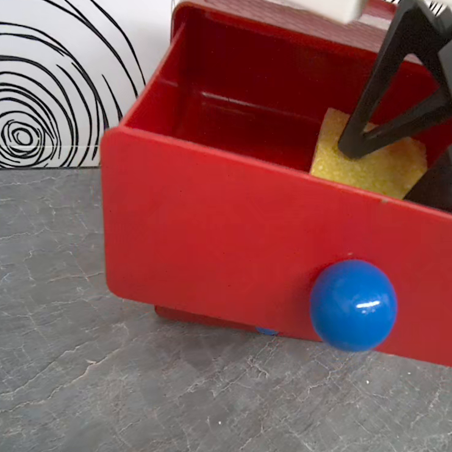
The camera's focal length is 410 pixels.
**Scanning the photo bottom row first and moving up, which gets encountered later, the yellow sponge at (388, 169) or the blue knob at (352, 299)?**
the yellow sponge

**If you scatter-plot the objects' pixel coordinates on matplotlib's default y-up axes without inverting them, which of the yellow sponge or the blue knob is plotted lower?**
the yellow sponge

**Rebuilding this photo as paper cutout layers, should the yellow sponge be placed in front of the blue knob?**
no

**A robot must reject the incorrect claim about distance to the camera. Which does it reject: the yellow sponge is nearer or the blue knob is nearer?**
the yellow sponge is nearer

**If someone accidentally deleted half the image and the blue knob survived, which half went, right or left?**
left

